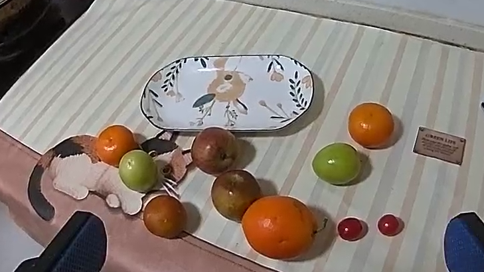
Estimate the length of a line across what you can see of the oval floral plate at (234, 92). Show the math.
Actual size: about 28.2 cm
Edges: (143, 92), (313, 92)
Size in the image = 313 - 143 = 170 px
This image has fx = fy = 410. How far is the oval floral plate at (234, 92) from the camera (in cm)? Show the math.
Depth = focal length * actual size / size in the image = 410 * 28.2 / 170 = 68.0 cm
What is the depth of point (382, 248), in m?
0.473
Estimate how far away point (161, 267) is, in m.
0.481
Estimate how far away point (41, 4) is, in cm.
83.9
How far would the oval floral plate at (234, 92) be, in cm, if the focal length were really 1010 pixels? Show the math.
Depth = focal length * actual size / size in the image = 1010 * 28.2 / 170 = 167.5 cm
